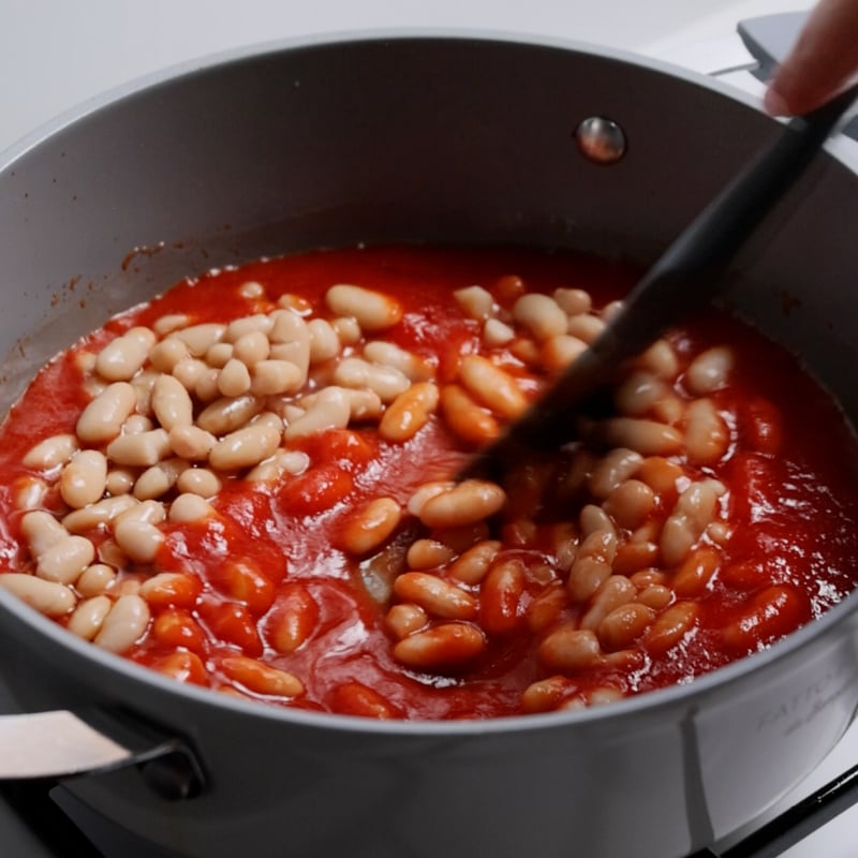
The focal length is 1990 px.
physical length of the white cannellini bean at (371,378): 17 mm
